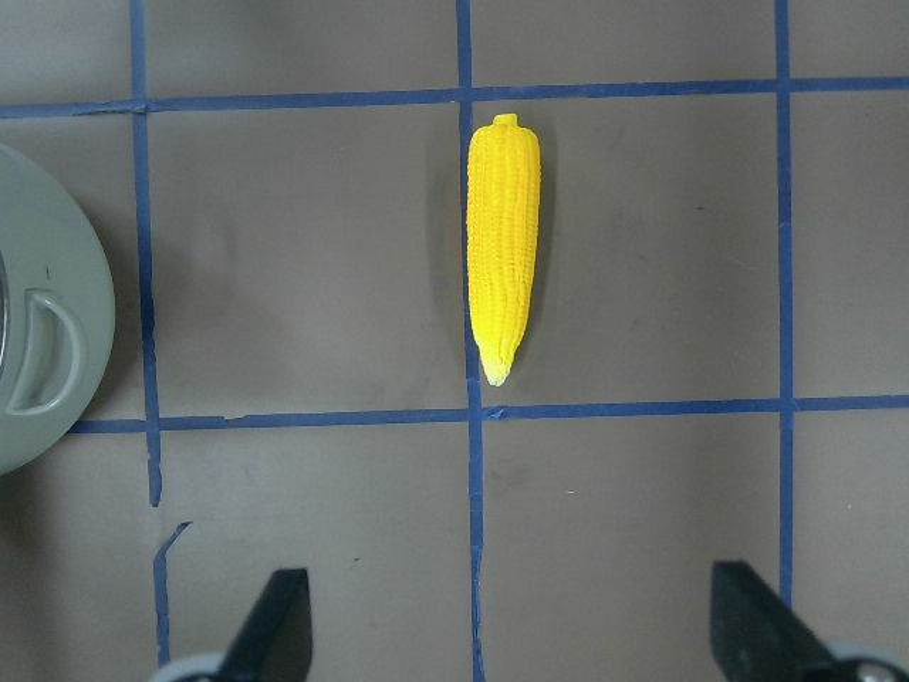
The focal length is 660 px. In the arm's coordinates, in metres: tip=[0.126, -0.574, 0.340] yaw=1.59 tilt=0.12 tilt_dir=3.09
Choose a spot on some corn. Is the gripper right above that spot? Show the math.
Corn: pixel (504, 263)
Going straight down, the gripper lands at: (474, 425)
Offset right in the image: about 0.021 m
Offset up in the image: about 0.116 m
Image right, in the arm's axes = (cos(yaw), sin(yaw)) = (cos(1.59), sin(1.59)) = (-0.019, 1.000)
Image up, in the arm's axes = (-sin(yaw), cos(yaw)) = (-1.000, -0.019)
Move = offset right * image right + offset up * image up = 0.021 * (-0.019, 1.000) + 0.116 * (-1.000, -0.019) = (-0.116, 0.019) m
New position = tip + move = (0.126, -0.574) + (-0.116, 0.019) = (0.010, -0.555) m
Length of the move = sqrt((-0.116)^2 + 0.019^2) = 0.118 m
Lined up (within 0.02 m)? 0.118 >= 0.02, so no
